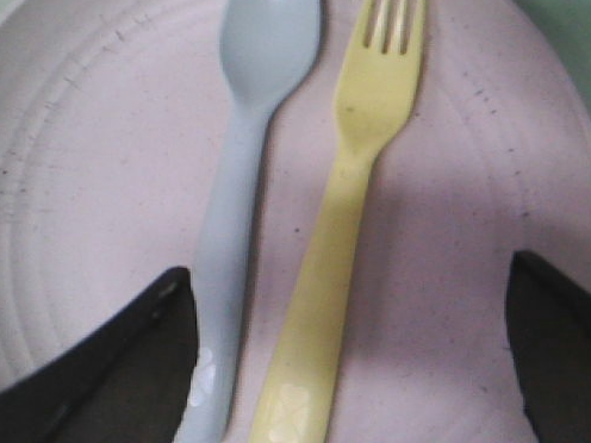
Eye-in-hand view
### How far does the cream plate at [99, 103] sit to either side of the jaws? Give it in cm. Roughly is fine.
9 to the left

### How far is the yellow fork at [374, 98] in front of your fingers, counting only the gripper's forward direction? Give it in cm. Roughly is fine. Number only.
8

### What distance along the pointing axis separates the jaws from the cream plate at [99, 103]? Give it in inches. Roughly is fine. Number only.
4

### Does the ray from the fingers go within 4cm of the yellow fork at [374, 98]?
Yes

